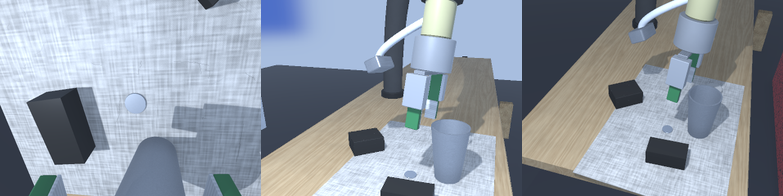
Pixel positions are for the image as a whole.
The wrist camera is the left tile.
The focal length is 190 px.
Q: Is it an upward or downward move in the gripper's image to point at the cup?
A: Down.
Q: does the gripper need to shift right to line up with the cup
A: Yes.
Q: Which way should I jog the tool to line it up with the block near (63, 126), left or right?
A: Left.
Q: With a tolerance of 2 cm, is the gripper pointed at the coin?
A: Yes.
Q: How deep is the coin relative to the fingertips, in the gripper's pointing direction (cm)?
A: 10.5 cm.
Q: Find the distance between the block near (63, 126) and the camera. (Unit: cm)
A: 19.3 cm.
